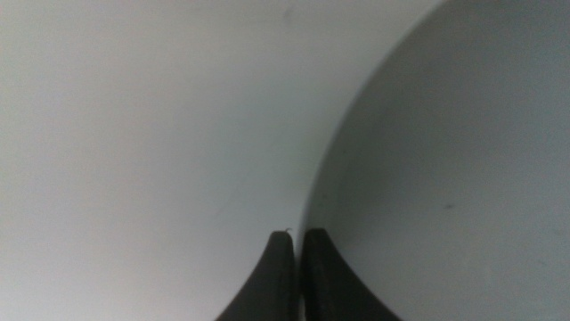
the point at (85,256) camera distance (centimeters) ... 14.8
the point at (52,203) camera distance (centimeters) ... 14.1
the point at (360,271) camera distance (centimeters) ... 14.3
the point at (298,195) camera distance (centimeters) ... 14.5
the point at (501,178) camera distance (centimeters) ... 13.9
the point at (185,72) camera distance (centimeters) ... 13.0
